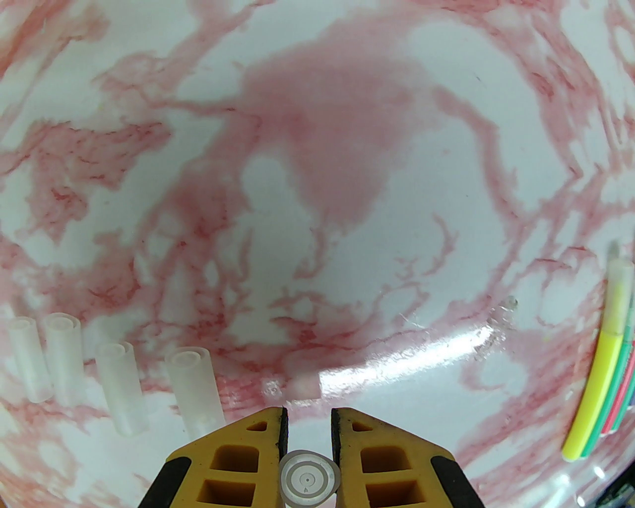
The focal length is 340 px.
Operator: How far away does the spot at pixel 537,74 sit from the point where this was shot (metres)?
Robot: Estimated at 0.088 m.
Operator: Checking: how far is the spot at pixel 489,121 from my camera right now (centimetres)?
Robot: The spot at pixel 489,121 sits about 9.2 cm away.
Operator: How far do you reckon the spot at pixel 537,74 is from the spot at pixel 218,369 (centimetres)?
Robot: Looks like 16.0 cm.
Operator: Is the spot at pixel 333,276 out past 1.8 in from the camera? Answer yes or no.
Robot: Yes.
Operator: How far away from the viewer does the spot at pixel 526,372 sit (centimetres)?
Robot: I'd say 11.6 cm.
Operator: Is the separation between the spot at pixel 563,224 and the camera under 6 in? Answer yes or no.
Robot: Yes.
